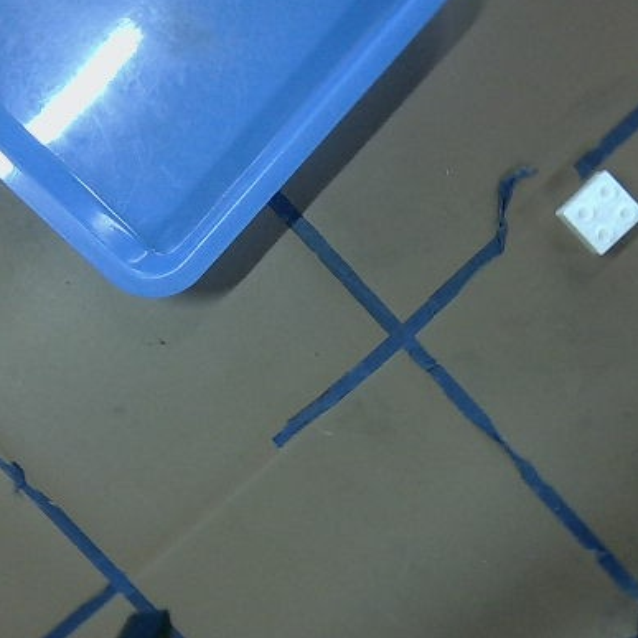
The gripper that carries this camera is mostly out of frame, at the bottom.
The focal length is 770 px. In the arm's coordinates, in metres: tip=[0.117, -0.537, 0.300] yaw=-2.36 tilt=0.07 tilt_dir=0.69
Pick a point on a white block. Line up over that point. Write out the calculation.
White block: at (602, 210)
Spot straight below the gripper: (399, 393)
Gap right in the picture ≈ 0.110 m
Gap up in the picture ≈ 0.104 m
Picture right, in the arm's axes = (cos(yaw), sin(yaw)) = (cos(-2.36), sin(-2.36)) = (-0.710, -0.704)
Picture up, in the arm's axes = (-sin(yaw), cos(yaw)) = (0.704, -0.710)
Move = gap right × picture right + gap up × picture up = 0.110 × (-0.710, -0.704) + 0.104 × (0.704, -0.710) = (-0.005, -0.151) m
Goal = tip + move = (0.117, -0.537) + (-0.005, -0.151) = (0.112, -0.688) m
Length of the move = √((-0.005)² + (-0.151)²) = 0.151 m
Already lined up (within 0.02 m)? 0.151 ≥ 0.02, so no
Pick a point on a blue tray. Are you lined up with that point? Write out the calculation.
Blue tray: at (145, 94)
Spot straight below the gripper: (399, 393)
Gap right in the picture ≈ -0.144 m
Gap up in the picture ≈ 0.177 m
Picture right, in the arm's axes = (cos(yaw), sin(yaw)) = (cos(-2.36), sin(-2.36)) = (-0.710, -0.704)
Picture up, in the arm's axes = (-sin(yaw), cos(yaw)) = (0.704, -0.710)
Move = gap right × picture right + gap up × picture up = -0.144 × (-0.710, -0.704) + 0.177 × (0.704, -0.710) = (0.227, -0.024) m
Goal = tip + move = (0.117, -0.537) + (0.227, -0.024) = (0.344, -0.561) m
Length of the move = √(0.227² + (-0.024)²) = 0.228 m
Lined up (within 0.02 m)? 0.228 ≥ 0.02, so no
